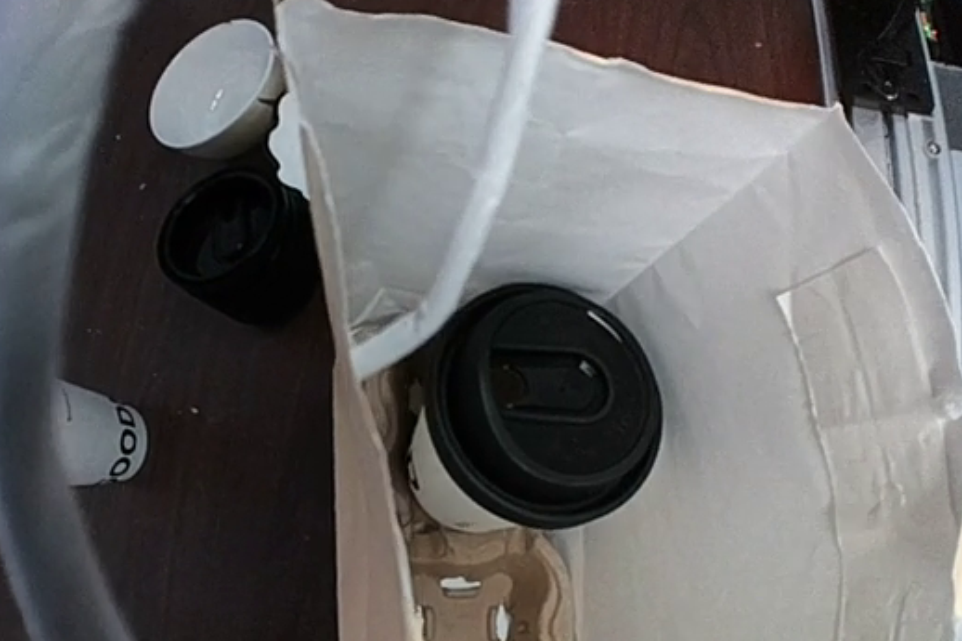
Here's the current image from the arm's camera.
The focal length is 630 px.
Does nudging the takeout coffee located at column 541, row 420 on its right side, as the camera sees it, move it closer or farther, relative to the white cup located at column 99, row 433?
closer
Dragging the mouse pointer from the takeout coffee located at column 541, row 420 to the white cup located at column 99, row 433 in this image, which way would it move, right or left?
left
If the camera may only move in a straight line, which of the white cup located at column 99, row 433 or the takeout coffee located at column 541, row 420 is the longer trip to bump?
the white cup
